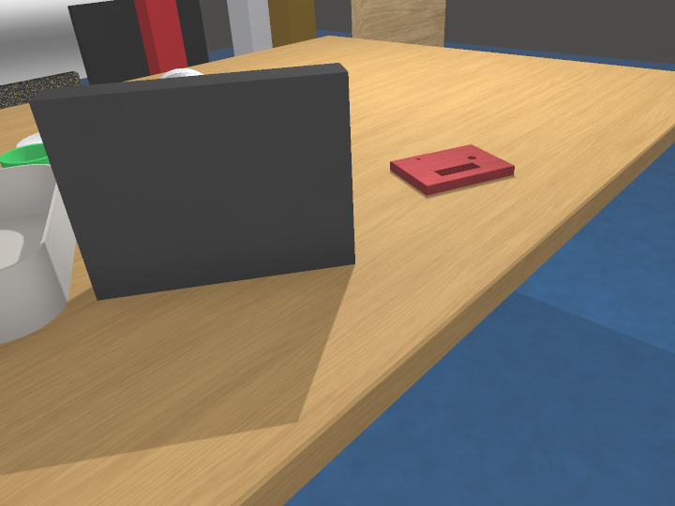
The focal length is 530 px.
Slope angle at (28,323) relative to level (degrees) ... 90
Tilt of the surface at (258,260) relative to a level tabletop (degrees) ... 90
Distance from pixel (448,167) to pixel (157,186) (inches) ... 11.9
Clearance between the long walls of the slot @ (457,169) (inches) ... 0.6
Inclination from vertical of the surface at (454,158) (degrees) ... 90
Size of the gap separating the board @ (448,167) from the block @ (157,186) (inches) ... 4.6
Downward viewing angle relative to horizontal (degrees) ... 31
